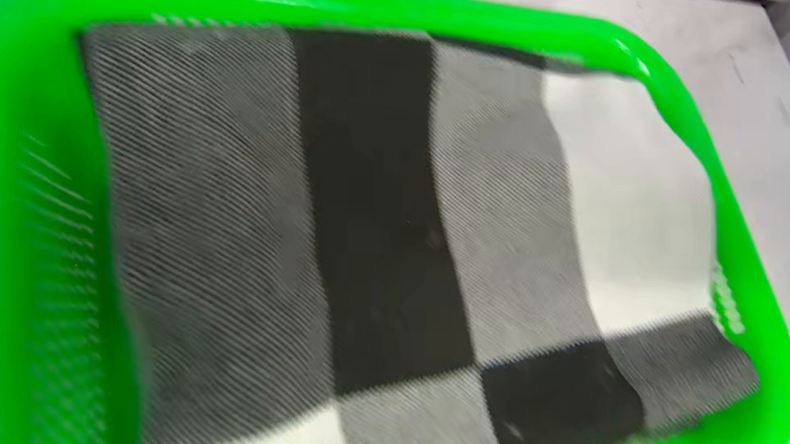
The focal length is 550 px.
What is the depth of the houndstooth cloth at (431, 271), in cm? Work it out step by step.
True span ≈ 29.9 cm
Opposite edges: (124, 303), (713, 243)
Span in pixels = √((713 - 124)² + (303 - 243)²) = 592 px
Distance = focal length · true span / span in pixels = 550 · 29.9 / 592 = 27.8 cm
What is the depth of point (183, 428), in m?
0.199
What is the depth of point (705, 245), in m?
0.326
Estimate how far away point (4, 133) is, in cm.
19.5
